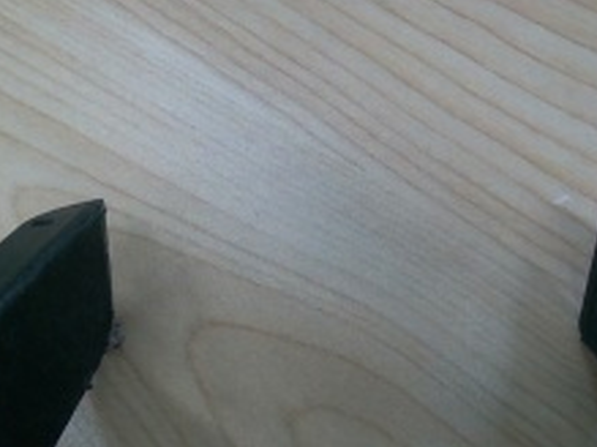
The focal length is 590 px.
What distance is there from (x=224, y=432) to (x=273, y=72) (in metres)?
0.07

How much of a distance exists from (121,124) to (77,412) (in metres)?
0.06

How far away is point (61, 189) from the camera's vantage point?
11.3 cm

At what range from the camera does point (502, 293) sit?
0.345ft

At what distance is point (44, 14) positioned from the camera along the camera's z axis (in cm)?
13.3

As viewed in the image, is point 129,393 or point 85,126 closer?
point 129,393

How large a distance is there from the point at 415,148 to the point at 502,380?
46 millimetres

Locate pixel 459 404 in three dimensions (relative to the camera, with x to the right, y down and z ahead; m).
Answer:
(0.026, 0.029, 0.097)

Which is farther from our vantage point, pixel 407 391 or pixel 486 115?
pixel 486 115

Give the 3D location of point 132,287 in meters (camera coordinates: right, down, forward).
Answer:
(-0.030, 0.011, 0.105)

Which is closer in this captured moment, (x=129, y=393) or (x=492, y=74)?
(x=129, y=393)

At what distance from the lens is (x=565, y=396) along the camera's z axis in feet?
0.32

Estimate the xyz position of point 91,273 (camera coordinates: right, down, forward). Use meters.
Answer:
(-0.029, 0.007, 0.083)

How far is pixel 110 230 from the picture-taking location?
11.0cm

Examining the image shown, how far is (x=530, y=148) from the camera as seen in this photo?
0.389ft

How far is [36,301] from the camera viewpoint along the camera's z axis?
6.8cm

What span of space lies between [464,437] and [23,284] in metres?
0.07

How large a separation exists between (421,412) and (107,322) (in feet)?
0.18

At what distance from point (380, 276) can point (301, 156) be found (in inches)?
1.14

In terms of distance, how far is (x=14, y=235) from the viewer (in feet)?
0.26

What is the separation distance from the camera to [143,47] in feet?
0.42
